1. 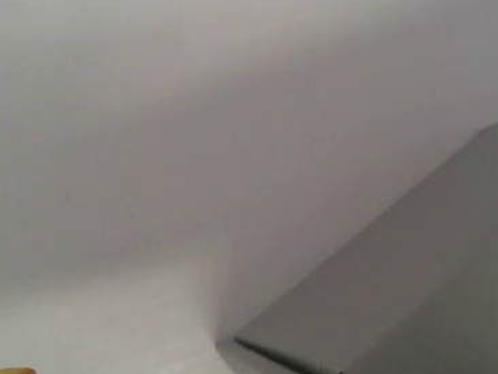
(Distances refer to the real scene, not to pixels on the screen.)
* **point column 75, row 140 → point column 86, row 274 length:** 5 centimeters
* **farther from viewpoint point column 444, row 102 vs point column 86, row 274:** Point column 444, row 102
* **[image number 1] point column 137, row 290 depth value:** 19 centimeters
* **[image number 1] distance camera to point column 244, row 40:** 21 centimeters
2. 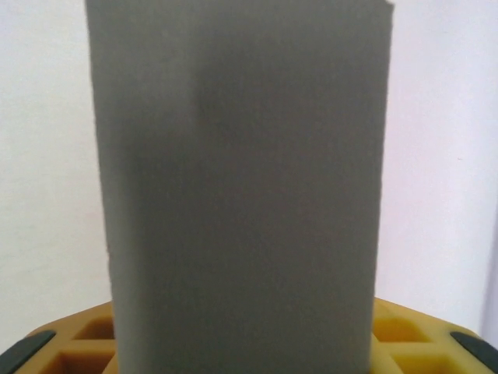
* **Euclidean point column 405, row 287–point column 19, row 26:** 32 centimeters
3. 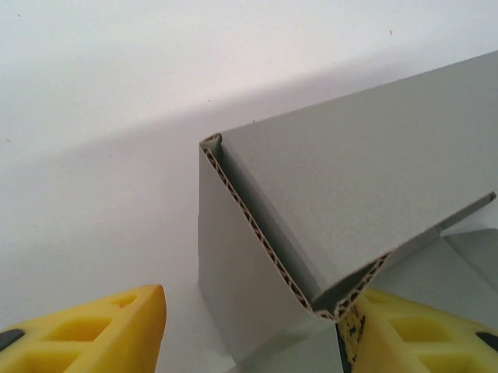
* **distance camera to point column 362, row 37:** 27 centimeters
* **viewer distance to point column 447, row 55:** 28 centimeters
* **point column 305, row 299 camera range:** 6 centimeters
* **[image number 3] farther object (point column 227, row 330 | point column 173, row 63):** Point column 173, row 63
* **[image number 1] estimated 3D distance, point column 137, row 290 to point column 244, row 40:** 10 centimeters
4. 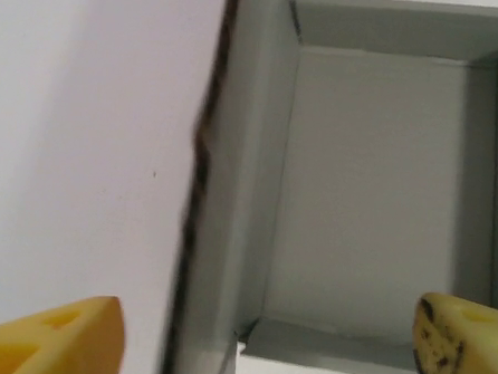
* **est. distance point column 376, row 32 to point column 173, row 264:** 16 centimeters
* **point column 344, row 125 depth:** 22 centimeters
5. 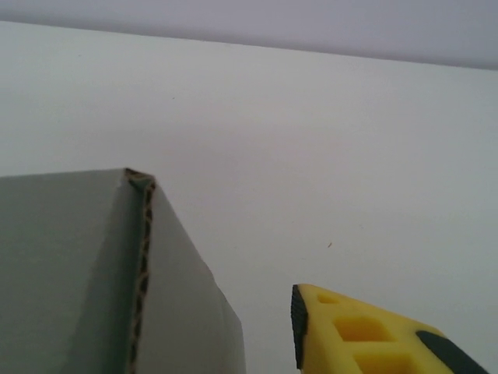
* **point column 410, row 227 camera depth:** 28 centimeters
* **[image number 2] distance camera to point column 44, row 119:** 11 centimeters
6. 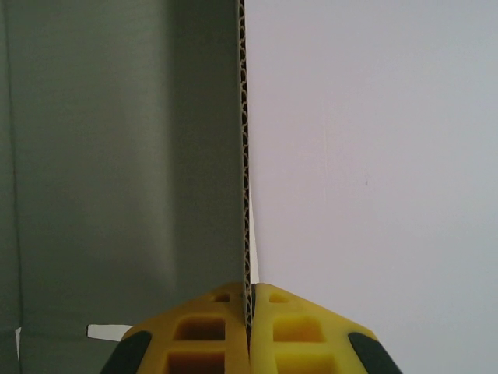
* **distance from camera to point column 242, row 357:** 6 centimeters
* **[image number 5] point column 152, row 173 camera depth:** 29 centimeters
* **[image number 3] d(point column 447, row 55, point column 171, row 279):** 31 centimeters
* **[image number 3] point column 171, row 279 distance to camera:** 15 centimeters
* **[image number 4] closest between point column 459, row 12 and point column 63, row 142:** Point column 459, row 12
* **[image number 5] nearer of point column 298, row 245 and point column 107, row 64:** Point column 298, row 245
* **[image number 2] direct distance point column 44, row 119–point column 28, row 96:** 1 centimeter
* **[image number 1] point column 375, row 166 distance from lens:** 22 centimeters
